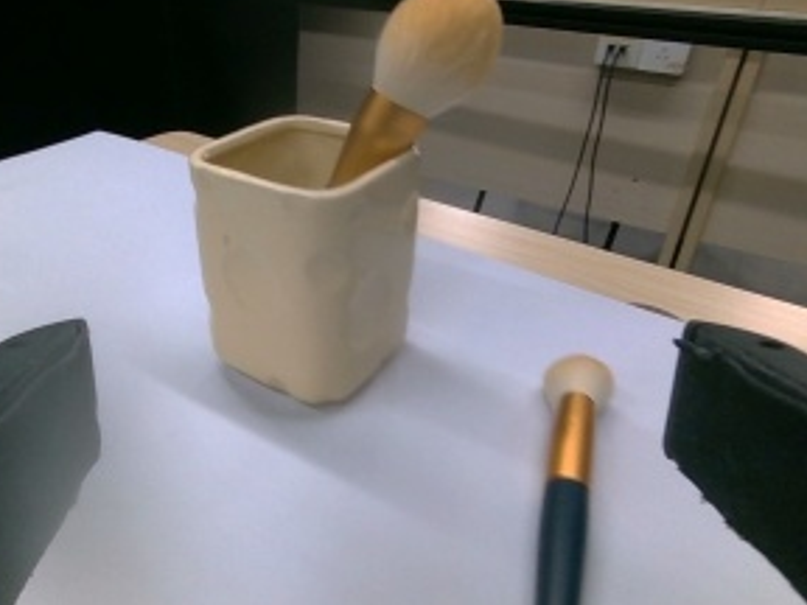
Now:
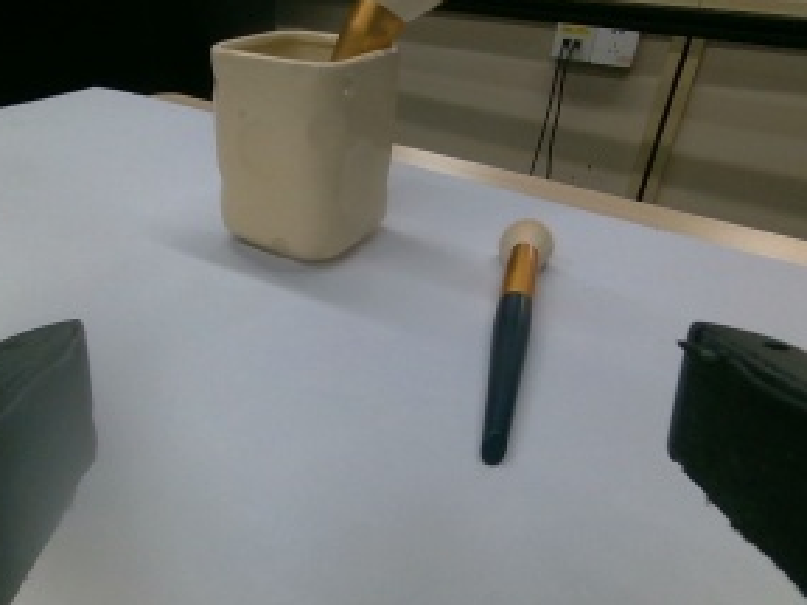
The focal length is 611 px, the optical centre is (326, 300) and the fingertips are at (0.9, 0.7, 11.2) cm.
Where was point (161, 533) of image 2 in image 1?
out of view
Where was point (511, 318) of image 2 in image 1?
[563, 516]
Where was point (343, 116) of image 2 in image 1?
[347, 254]
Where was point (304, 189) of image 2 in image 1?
[303, 332]
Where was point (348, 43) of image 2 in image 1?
[356, 151]
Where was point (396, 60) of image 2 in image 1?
[417, 163]
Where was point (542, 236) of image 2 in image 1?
[597, 377]
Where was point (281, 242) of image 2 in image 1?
[279, 382]
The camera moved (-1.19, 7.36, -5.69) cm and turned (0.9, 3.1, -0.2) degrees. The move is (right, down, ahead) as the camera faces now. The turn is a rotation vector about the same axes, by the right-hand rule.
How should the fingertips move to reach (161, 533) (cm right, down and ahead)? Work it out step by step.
Match in image 1: out of view, so can't triangulate
Depth by eye ~ 19.1 cm
Right of the camera = (x - centre x) * depth / focal length = (161 - 326) * 19.1 / 611 = -5.2 cm
Down from the camera = (y - centre y) * depth / focal length = (533 - 300) * 19.1 / 611 = 7.3 cm
Offset = (right, down, depth) - fingertips = (-5.2, 7.3, 19.1) - (0.9, 0.7, 11.2) = (-6.1, 6.6, 7.9) cm
If I closed now, would that point be between the fingertips? no
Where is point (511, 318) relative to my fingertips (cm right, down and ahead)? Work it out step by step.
Match in image 1: (563, 516)
Lens distortion: small
Without the rotation = (563, 516) rotated by (-0.9, -3.1, 0.2) degrees = (526, 523)
Parallax in y = 523 - 318 = 205 px
Pixels from centre = 523 - 300 = 223 px
Depth = (focal length * move down - pixels from centre * move ahead) / parallax = (611 * 7.36 - 223 * (-5.69)) / 205 = (4496.96 - (-1268.87)) / 205 = 5765.83 / 205 = 28.1 cm
Right of the camera = (x - centre x) * depth / focal length = (511 - 326) * 28.1 / 611 = 8.5 cm
Down from the camera = (y - centre y) * depth / focal length = (318 - 300) * 28.1 / 611 = 0.8 cm
Offset = (right, down, depth) - fingertips = (8.5, 0.8, 28.1) - (0.9, 0.7, 11.2) = (7.6, 0.1, 16.9) cm
If I closed now, would that point be between the fingertips? no
